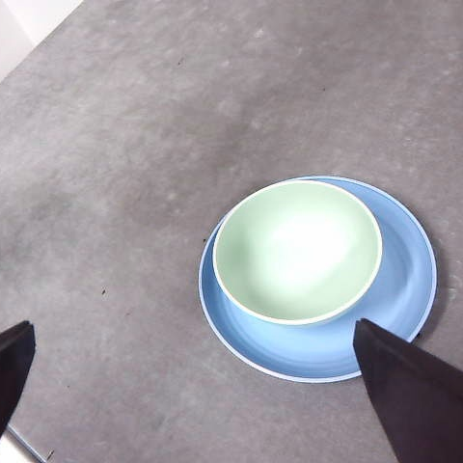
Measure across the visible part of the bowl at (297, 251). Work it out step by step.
True size ≈ 13.8 cm
Edges: (213, 252), (381, 252)
Size in the image = 381 − 213 = 168 px
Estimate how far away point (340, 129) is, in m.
0.493
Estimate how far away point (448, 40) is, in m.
0.515
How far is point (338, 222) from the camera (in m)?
0.402
